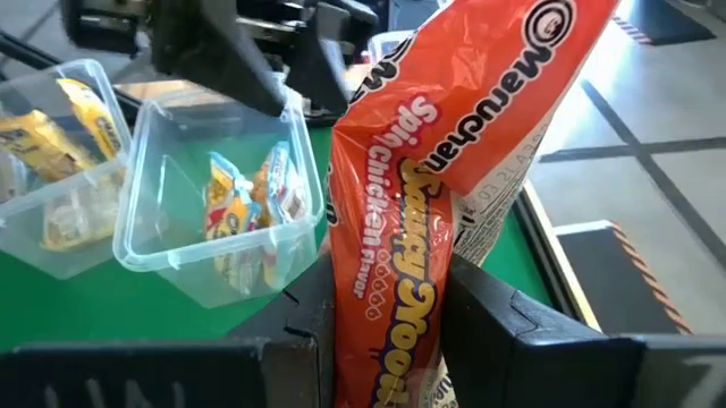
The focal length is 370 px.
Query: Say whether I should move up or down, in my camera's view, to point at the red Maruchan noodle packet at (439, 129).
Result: up
